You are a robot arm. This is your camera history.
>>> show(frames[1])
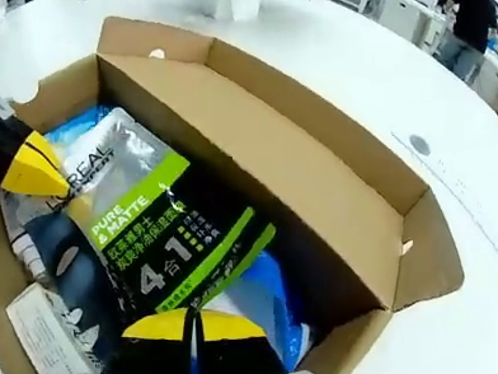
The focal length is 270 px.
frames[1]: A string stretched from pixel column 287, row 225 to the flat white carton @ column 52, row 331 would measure 13.1 centimetres.
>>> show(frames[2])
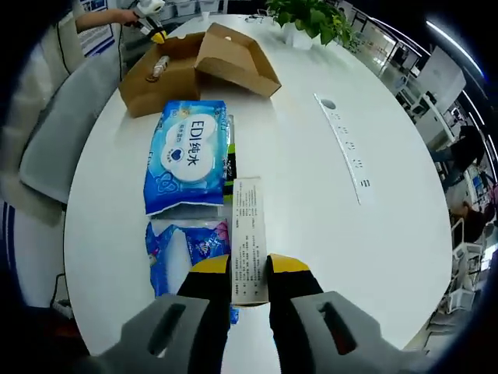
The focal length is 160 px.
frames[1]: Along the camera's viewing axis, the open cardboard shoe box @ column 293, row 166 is 17.2 centimetres out.
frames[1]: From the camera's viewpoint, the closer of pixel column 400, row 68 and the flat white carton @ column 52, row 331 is the flat white carton @ column 52, row 331.
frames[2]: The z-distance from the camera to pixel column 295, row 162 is 25.1 centimetres.
